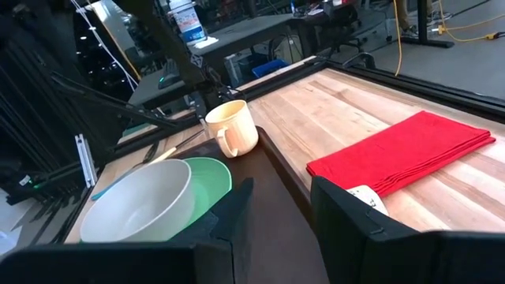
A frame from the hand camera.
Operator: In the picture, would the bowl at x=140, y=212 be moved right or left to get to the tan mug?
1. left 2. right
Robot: 2
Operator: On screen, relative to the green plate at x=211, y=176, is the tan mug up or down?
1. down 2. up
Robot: 2
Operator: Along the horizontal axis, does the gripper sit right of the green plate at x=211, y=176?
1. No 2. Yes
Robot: 2
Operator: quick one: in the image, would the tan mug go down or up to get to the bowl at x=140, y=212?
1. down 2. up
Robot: 1
